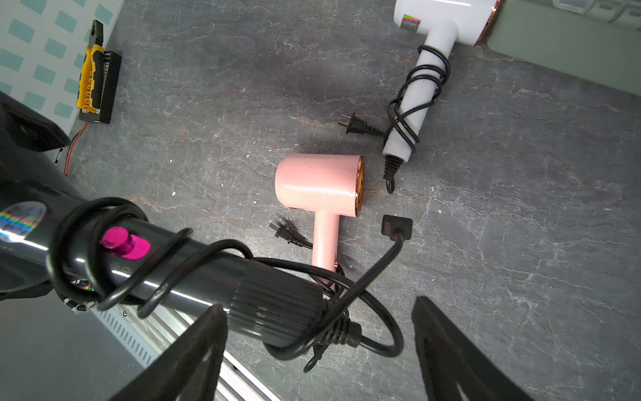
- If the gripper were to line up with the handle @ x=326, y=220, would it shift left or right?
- Right
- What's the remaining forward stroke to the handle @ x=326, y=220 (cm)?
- 18.9 centimetres
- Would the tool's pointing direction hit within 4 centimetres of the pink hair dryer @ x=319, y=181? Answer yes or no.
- Yes
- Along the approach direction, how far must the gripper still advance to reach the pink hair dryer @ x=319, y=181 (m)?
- 0.192 metres
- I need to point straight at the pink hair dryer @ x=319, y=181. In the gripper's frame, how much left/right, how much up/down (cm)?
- Right by 0.3 centimetres and down by 2.3 centimetres
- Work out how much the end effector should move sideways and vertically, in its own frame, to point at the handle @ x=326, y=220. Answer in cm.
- Right by 1.2 centimetres and down by 7.4 centimetres
